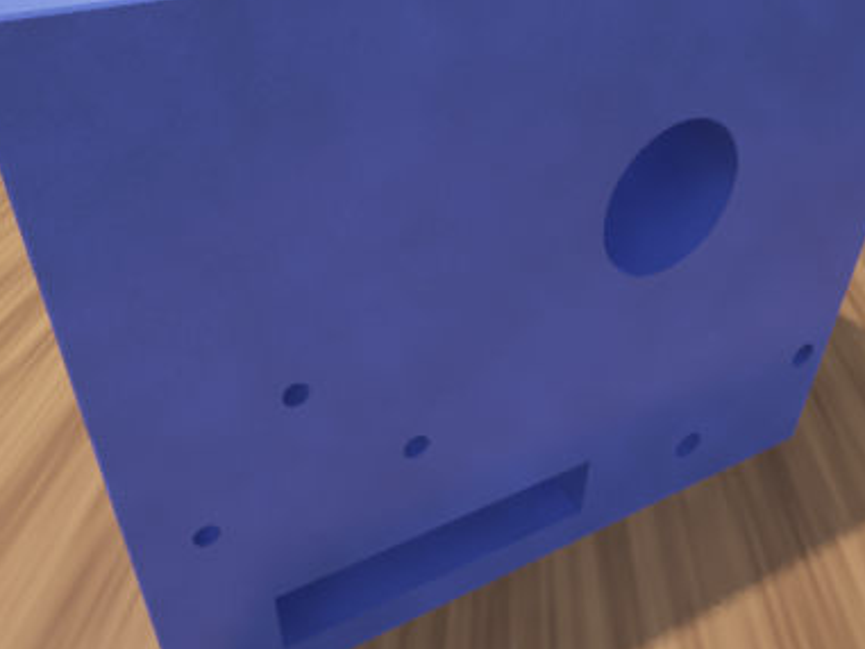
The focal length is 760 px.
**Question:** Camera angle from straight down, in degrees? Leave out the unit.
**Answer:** 53

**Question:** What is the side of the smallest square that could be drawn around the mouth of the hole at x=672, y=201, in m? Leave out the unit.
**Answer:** 0.03

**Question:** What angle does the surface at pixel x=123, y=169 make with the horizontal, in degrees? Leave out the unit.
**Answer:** 90

